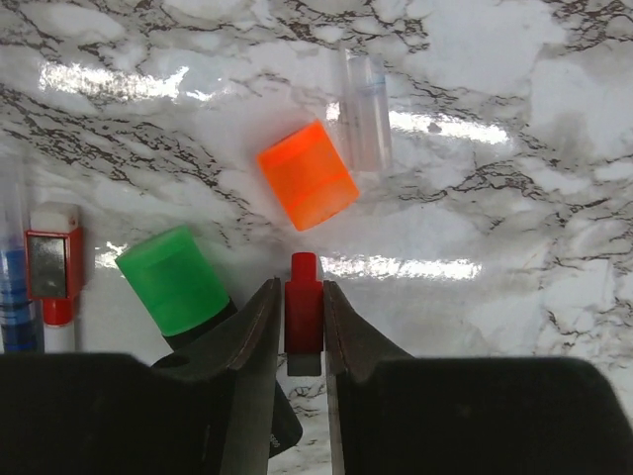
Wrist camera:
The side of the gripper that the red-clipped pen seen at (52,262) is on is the left.
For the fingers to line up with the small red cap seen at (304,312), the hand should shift 0.1 cm right.
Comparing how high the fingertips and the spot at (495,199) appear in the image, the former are lower.
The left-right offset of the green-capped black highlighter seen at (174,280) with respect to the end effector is 4.3 cm left.
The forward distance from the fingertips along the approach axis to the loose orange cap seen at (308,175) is 2.2 cm.
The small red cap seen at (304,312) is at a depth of 13.8 cm.
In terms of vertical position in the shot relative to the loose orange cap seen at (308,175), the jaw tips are further down.
